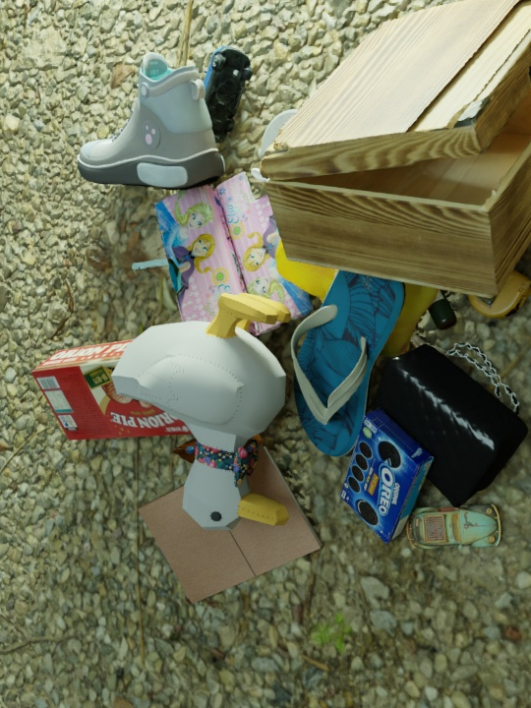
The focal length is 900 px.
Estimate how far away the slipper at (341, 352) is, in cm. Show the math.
Edges: (382, 278), (321, 452)
Physical span across the line of sight ≈ 19.9 cm
Span in pixels = √((382 − 321)² + (452 − 278)²) = 184 px
Distance = focal length × physical span ÷ span in pixels = 900 × 19.9 ÷ 184 = 97.3 cm
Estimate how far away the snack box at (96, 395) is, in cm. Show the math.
Edges: (31, 372), (188, 433)
Physical span across the line of sight ≈ 21.6 cm
Span in pixels = √((188 − 31)² + (433 − 372)²) = 168 px
Distance = focal length × physical span ÷ span in pixels = 900 × 21.6 ÷ 168 = 115.7 cm
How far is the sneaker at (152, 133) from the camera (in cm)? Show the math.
Edges: (77, 159), (224, 160)
Physical span across the line of sight ≈ 18.6 cm
Span in pixels = √((224 − 77)² + (160 − 159)²) = 147 px
Distance = focal length × physical span ÷ span in pixels = 900 × 18.6 ÷ 147 = 113.9 cm
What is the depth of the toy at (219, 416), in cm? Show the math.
Edges: (222, 294), (221, 530)
Physical span across the line of sight ≈ 26.4 cm
Span in pixels = √((222 − 221)² + (530 − 294)²) = 236 px
Distance = focal length × physical span ÷ span in pixels = 900 × 26.4 ÷ 236 = 100.7 cm
